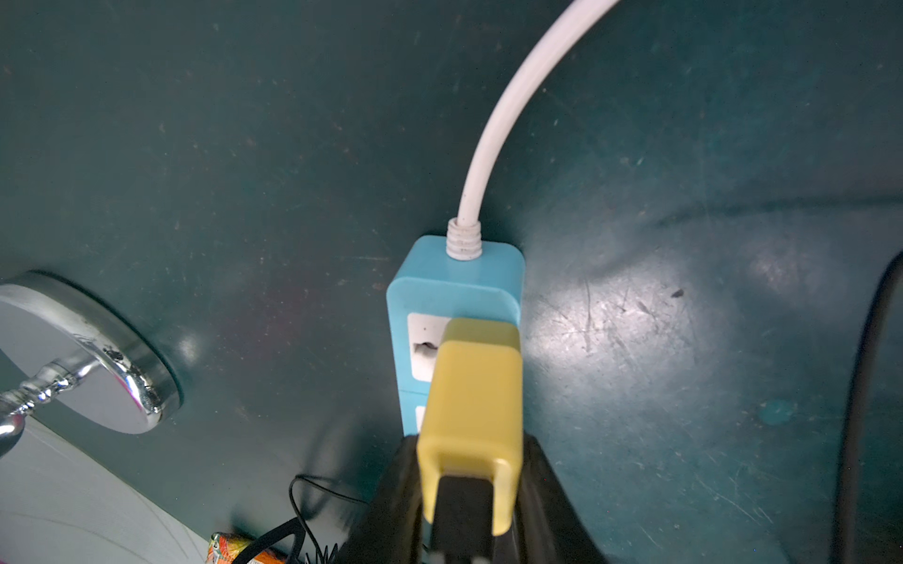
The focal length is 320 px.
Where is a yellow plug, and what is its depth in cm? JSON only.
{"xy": [471, 431], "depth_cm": 7.0}
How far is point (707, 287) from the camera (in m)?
0.120
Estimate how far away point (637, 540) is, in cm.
20.6
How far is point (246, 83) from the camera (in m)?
0.129
